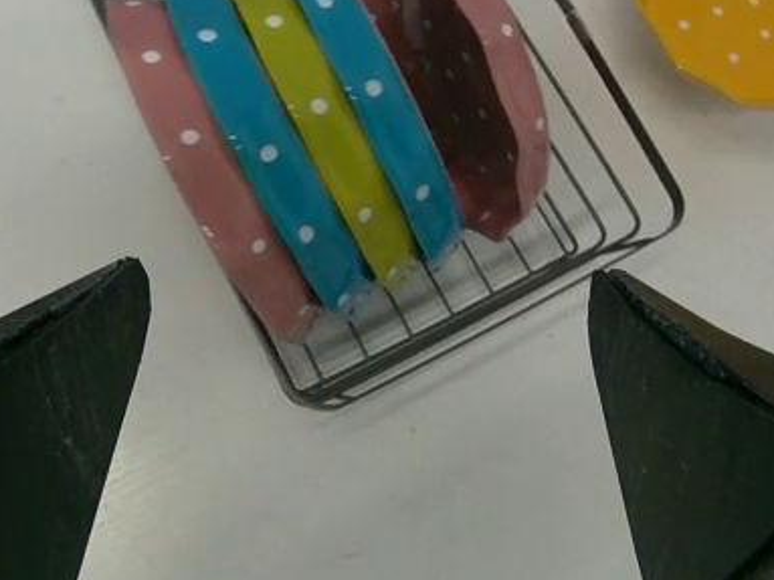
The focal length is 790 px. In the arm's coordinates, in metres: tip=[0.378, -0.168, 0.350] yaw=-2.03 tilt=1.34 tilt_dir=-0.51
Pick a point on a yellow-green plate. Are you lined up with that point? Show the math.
Yellow-green plate: at (304, 79)
Spot straight below the gripper: (254, 473)
Gap right in the picture ≈ -0.004 m
Gap up in the picture ≈ 0.140 m
Picture right, in the arm's axes = (cos(yaw), sin(yaw)) = (cos(-2.03), sin(-2.03)) = (-0.443, -0.896)
Picture up, in the arm's axes = (-sin(yaw), cos(yaw)) = (0.896, -0.443)
Move = gap right * picture right + gap up * picture up = -0.004 * (-0.443, -0.896) + 0.140 * (0.896, -0.443) = (0.127, -0.058) m
New position = tip + move = (0.378, -0.168) + (0.127, -0.058) = (0.505, -0.226) m
Length of the move = sqrt(0.127^2 + (-0.058)^2) = 0.140 m
Lined up (within 0.02 m)? 0.140 >= 0.02, so no
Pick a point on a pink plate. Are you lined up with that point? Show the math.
Pink plate: at (205, 170)
Spot straight below the gripper: (254, 473)
Gap right in the picture ≈ -0.040 m
Gap up in the picture ≈ 0.094 m
Picture right, in the arm's axes = (cos(yaw), sin(yaw)) = (cos(-2.03), sin(-2.03)) = (-0.443, -0.896)
Picture up, in the arm's axes = (-sin(yaw), cos(yaw)) = (0.896, -0.443)
Move = gap right * picture right + gap up * picture up = -0.040 * (-0.443, -0.896) + 0.094 * (0.896, -0.443) = (0.102, -0.006) m
New position = tip + move = (0.378, -0.168) + (0.102, -0.006) = (0.480, -0.174) m
Length of the move = sqrt(0.102^2 + (-0.006)^2) = 0.102 m
Lined up (within 0.02 m)? 0.102 >= 0.02, so no
